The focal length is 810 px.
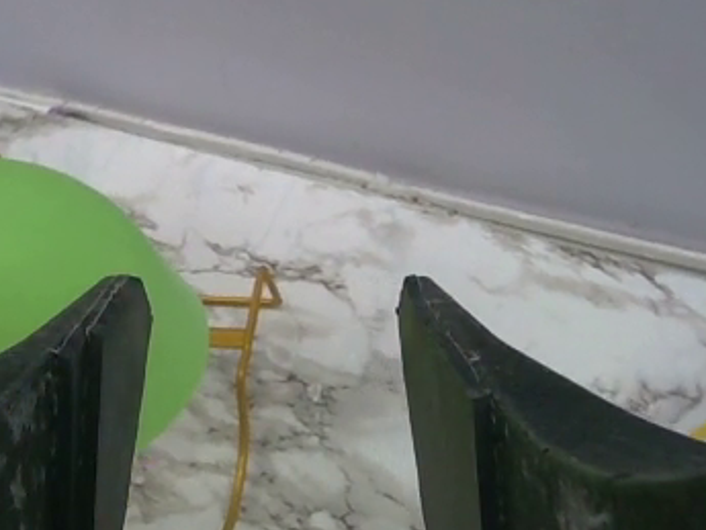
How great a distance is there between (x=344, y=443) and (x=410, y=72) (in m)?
0.22

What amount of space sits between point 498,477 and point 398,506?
0.38m

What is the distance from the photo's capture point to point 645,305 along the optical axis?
1.594 feet

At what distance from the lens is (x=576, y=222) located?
521 mm

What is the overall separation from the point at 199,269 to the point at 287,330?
0.255 feet

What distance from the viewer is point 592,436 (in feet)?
0.26

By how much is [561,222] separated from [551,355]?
0.09 meters

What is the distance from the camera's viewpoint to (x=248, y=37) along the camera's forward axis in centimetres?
49.6

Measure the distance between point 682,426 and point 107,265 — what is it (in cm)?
33.7

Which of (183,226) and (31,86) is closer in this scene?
(183,226)

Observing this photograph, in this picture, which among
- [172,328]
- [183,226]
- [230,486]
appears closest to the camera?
[172,328]

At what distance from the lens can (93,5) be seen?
0.53m

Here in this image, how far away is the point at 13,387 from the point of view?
0.09 metres

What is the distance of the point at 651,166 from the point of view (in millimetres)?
469

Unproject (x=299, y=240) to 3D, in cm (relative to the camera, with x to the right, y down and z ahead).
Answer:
(-3.6, -1.7, 53.4)

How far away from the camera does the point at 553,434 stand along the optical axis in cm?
7.8

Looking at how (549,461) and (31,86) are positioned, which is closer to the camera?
(549,461)

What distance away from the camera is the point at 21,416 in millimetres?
85

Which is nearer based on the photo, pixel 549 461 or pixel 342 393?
pixel 549 461

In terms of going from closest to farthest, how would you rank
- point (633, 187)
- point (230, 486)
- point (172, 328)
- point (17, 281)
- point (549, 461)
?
point (549, 461), point (17, 281), point (172, 328), point (230, 486), point (633, 187)

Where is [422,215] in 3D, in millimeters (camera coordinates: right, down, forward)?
(45, -33, 537)

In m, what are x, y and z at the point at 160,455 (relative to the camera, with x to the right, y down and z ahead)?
(-0.110, 0.108, 0.462)

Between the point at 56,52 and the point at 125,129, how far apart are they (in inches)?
3.11
